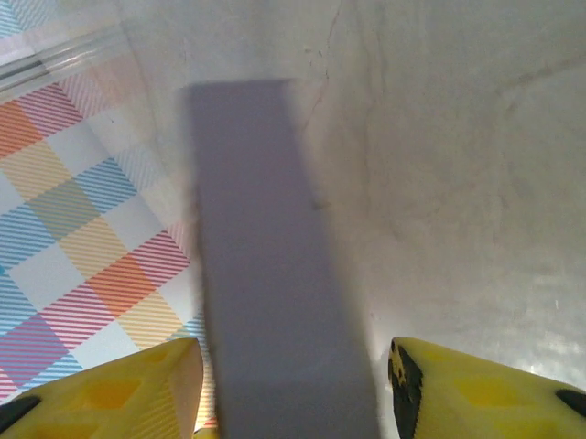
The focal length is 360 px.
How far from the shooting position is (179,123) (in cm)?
25.3

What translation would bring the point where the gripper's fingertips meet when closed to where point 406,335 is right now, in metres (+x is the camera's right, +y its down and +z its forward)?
(0.057, 0.021, 0.084)

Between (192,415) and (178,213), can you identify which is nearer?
(192,415)

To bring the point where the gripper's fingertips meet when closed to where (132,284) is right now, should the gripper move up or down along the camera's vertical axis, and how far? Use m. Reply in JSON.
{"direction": "down", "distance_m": 0.086}

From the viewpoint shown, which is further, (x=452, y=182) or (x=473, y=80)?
(x=452, y=182)

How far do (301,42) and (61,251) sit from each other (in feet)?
2.236

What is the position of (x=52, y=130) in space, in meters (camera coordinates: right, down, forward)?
(-0.444, -0.170, 0.670)

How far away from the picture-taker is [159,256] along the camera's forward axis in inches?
27.66

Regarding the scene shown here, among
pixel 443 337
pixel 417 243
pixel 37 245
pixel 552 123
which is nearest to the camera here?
pixel 552 123

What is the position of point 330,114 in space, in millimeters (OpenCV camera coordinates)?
(15, -37, 125)

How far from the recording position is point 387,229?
13.8cm

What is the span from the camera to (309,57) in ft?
0.382

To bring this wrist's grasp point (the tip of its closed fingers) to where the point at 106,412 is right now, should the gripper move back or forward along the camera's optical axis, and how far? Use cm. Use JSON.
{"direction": "back", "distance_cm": 3.3}

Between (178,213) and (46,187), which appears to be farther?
(46,187)

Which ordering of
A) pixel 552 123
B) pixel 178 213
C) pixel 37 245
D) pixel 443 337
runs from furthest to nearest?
pixel 37 245
pixel 178 213
pixel 443 337
pixel 552 123

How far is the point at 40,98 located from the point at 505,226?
2.669 feet

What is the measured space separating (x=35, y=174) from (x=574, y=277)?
0.779 meters

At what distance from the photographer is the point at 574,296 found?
9.3 centimetres

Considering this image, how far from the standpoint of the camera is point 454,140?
93 mm

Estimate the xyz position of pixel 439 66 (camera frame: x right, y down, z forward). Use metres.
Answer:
(0.036, -0.037, 0.085)

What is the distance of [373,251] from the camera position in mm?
156

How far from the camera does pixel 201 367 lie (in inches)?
3.59

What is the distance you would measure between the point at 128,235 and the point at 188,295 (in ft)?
0.536

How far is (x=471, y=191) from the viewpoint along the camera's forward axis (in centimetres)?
9.8

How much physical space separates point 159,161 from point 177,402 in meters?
0.331

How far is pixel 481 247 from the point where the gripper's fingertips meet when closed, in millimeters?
64

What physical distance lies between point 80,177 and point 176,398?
2.348 feet
